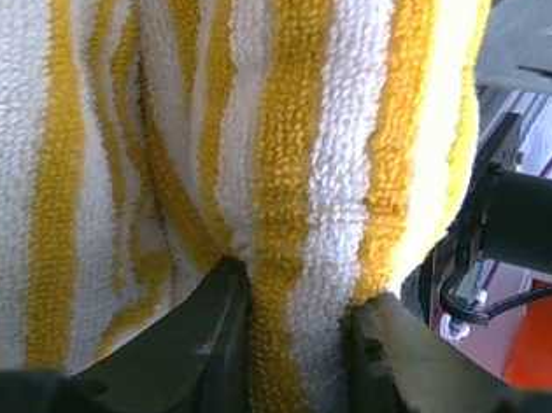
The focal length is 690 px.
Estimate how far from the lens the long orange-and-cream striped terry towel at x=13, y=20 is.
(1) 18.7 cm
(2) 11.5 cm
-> (2) 11.5 cm
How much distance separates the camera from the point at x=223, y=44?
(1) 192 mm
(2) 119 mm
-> (2) 119 mm
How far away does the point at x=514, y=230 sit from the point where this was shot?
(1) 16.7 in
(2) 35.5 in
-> (1) 16.7 in
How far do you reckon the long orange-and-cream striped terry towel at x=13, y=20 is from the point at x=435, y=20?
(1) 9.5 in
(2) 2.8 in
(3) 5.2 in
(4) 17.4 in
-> (2) 2.8 in
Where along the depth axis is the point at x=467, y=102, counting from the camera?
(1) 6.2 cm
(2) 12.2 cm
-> (2) 12.2 cm
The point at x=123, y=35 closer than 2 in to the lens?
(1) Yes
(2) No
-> (2) No
